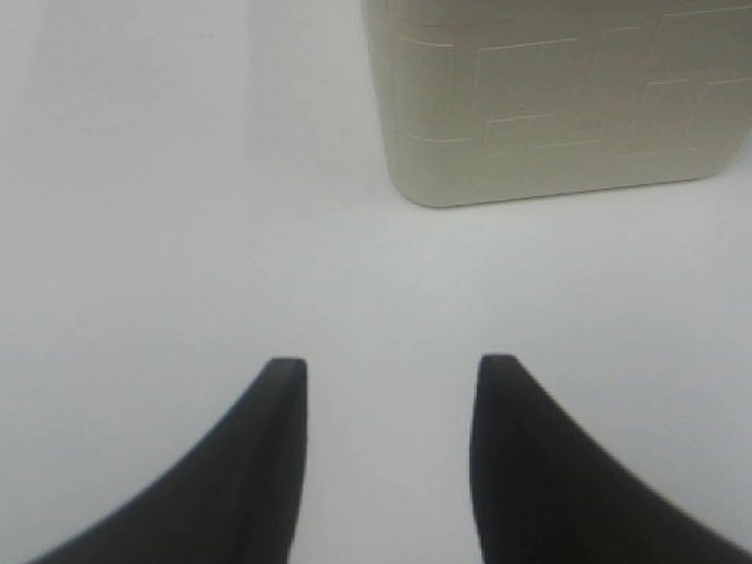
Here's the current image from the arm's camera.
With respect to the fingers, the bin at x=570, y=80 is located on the right.
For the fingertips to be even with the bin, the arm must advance 10.1 in.
